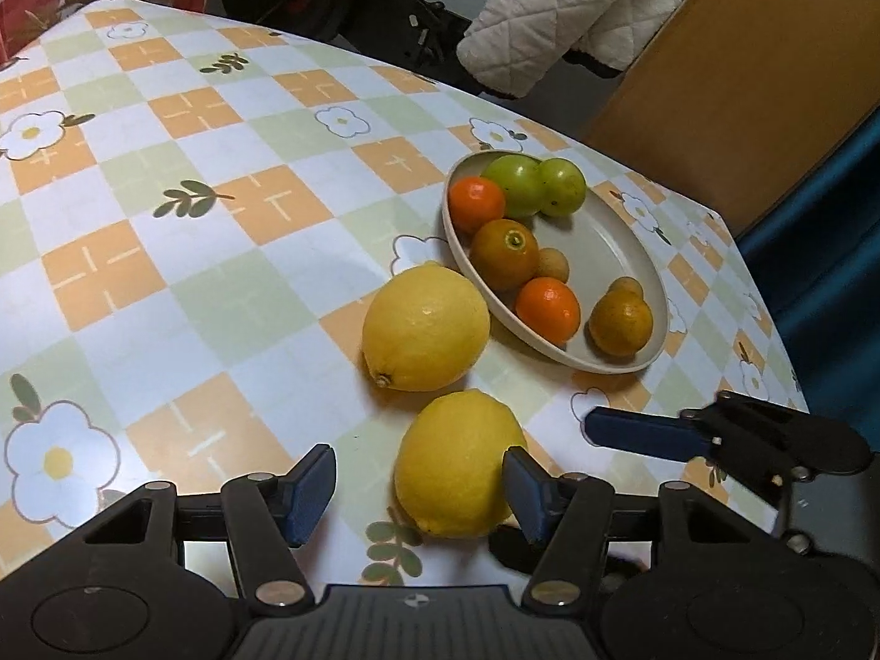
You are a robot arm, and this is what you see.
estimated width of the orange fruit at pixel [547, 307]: 0.042 m.
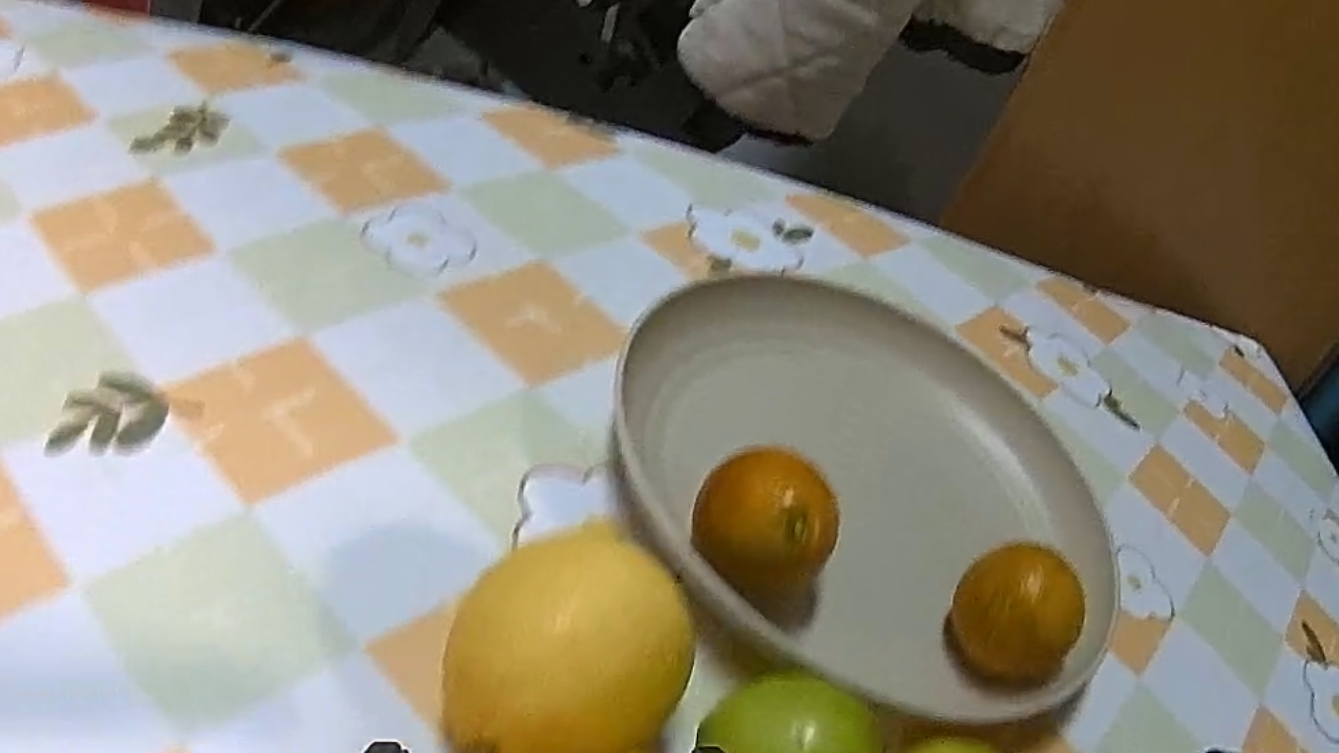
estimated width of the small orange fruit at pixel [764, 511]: 0.042 m.
